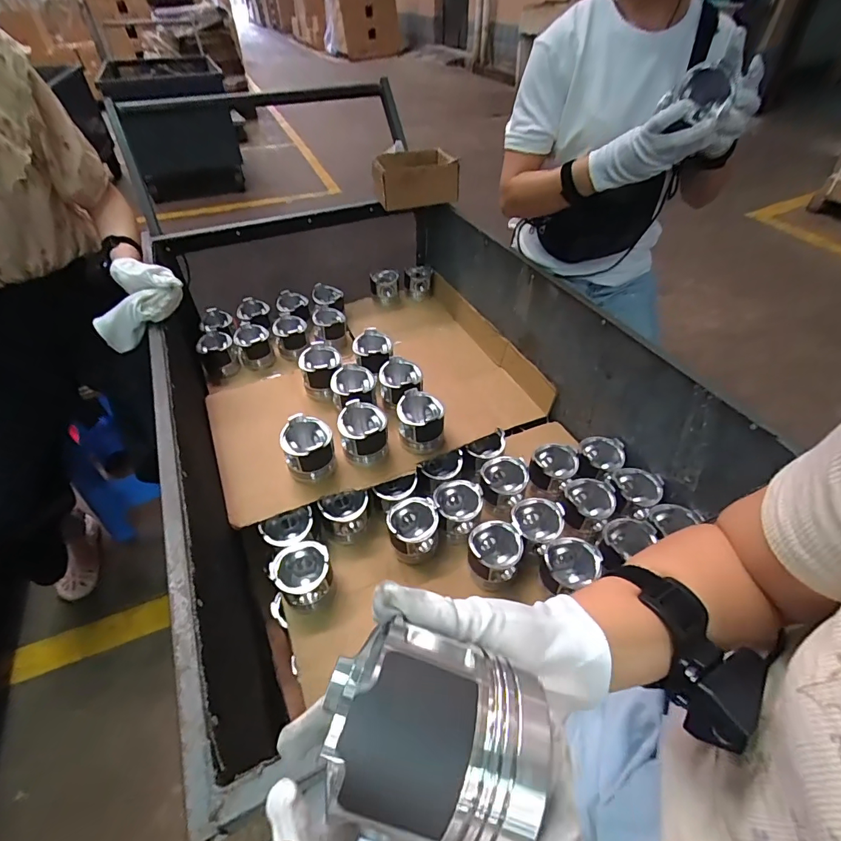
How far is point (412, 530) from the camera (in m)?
0.703
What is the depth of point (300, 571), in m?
0.641
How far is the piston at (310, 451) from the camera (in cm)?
74.3
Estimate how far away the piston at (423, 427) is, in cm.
78.7
